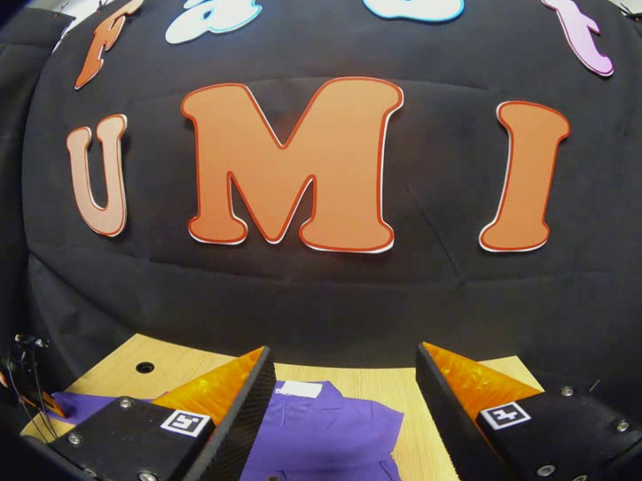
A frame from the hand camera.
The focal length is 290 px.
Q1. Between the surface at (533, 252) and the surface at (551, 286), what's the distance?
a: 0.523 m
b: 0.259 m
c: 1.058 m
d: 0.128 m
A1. d

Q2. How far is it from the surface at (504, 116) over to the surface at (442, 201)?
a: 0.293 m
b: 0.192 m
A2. b

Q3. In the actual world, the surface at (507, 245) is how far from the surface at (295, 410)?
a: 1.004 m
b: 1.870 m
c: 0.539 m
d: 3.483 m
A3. c

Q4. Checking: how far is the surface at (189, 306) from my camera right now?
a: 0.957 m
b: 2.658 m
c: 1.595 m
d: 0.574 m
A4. d

